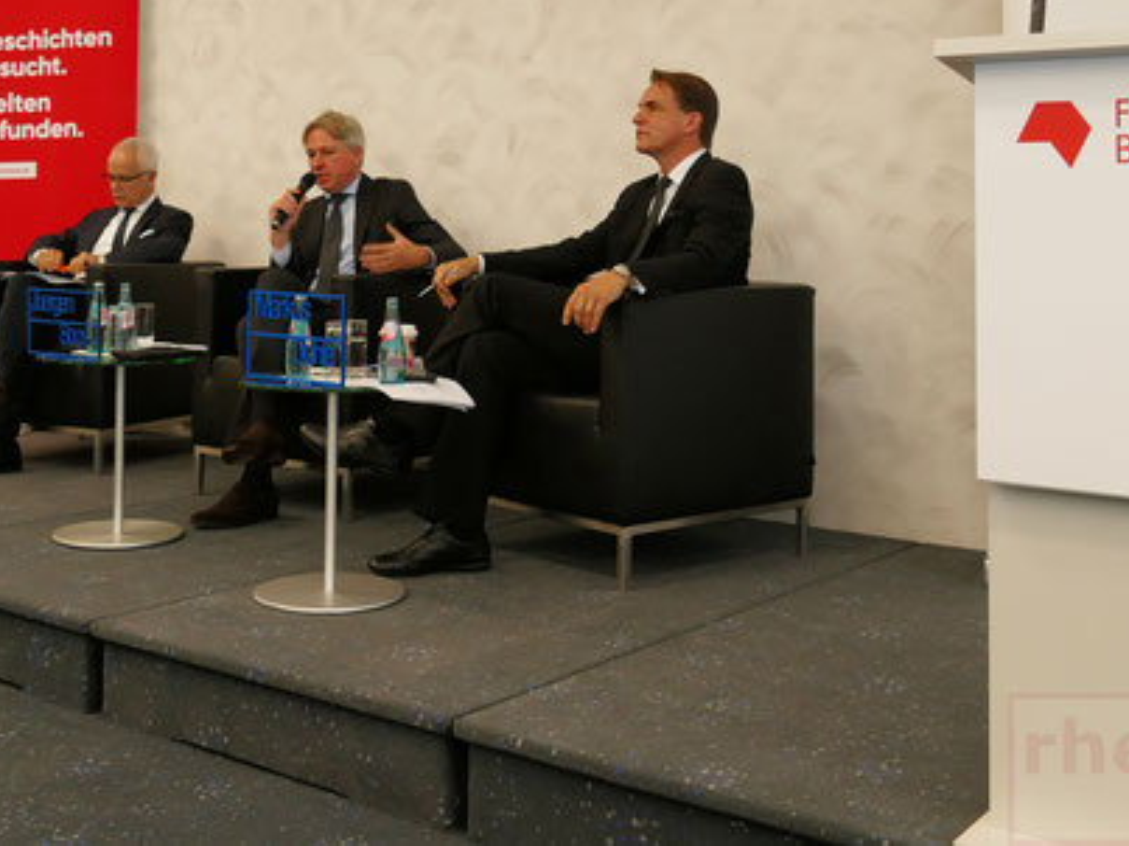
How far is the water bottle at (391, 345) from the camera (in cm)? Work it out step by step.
Edges: (397, 297), (390, 383)
Physical size ≈ 18.4 cm
Size in pixels = √((397 − 390)² + (383 − 297)²) = 86 px
Focal length ≈ 1300 px
Depth = focal length × physical size / size in pixels = 1300 × 18.4 / 86 = 278.1 cm
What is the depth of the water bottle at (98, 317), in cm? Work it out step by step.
Edges: (96, 280), (97, 354)
Physical size ≈ 19.4 cm
Size in pixels = √((97 − 96)² + (354 − 280)²) = 74 px
Depth = focal length × physical size / size in pixels = 1300 × 19.4 / 74 = 340.8 cm
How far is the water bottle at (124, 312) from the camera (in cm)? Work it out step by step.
Edges: (123, 282), (124, 351)
Physical size ≈ 17.8 cm
Size in pixels = √((124 − 123)² + (351 − 282)²) = 69 px
Depth = focal length × physical size / size in pixels = 1300 × 17.8 / 69 = 335.4 cm
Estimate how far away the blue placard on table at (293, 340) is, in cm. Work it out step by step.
Edges: (293, 290), (293, 391)
Physical size ≈ 21.6 cm
Size in pixels = 391 − 290 = 101 px
Depth = focal length × physical size / size in pixels = 1300 × 21.6 / 101 = 278.0 cm
